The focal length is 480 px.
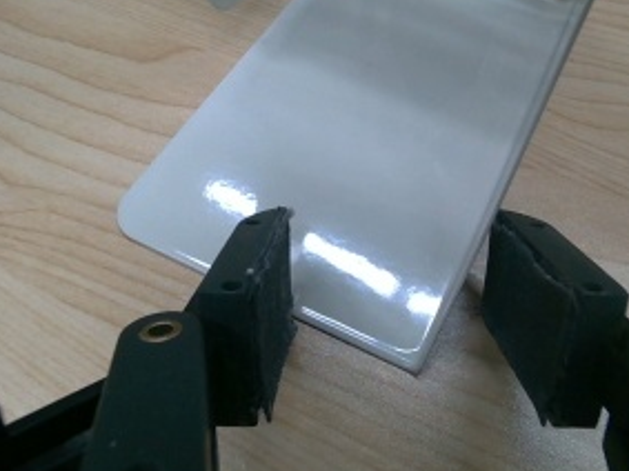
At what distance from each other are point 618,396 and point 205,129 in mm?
117

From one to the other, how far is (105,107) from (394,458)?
125mm

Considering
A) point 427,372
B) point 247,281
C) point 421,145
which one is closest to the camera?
point 247,281

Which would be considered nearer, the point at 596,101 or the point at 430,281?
the point at 430,281

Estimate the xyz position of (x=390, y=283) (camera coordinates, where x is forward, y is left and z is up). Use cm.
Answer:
(11.1, -1.8, -1.1)

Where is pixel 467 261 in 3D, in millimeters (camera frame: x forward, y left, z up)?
(112, -36, -6)

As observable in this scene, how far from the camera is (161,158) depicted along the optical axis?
0.14m

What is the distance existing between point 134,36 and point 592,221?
0.15 m

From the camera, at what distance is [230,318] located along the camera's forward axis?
71 mm

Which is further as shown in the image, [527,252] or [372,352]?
[372,352]

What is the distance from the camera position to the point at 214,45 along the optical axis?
15.8 cm

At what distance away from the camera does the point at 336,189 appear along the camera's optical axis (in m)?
0.12

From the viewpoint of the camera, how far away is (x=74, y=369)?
0.11 meters

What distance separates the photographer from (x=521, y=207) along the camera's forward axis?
0.12 meters

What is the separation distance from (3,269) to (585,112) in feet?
0.52

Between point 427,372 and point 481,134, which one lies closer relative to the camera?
point 427,372

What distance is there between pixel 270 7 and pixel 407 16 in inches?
1.86

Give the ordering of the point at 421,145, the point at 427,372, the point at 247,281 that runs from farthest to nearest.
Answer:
the point at 421,145
the point at 427,372
the point at 247,281

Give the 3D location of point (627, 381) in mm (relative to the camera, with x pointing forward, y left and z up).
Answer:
(61, -42, -19)

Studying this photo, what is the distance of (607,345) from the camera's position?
0.214 feet

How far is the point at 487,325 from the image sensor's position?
10.4 centimetres

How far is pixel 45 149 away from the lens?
141mm
